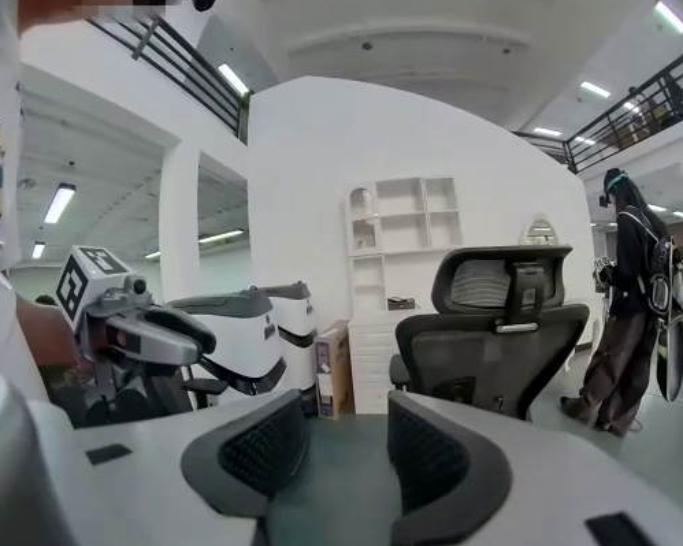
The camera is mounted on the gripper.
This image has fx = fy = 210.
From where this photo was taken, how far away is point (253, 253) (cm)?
approx. 219.4 centimetres
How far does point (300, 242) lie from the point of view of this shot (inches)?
approx. 80.6 inches
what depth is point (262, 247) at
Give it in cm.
approx. 216.3 centimetres
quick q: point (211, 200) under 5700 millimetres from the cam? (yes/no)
yes
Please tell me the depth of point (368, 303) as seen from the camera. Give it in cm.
approx. 184.1 centimetres
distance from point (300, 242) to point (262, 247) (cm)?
approx. 46.1 centimetres
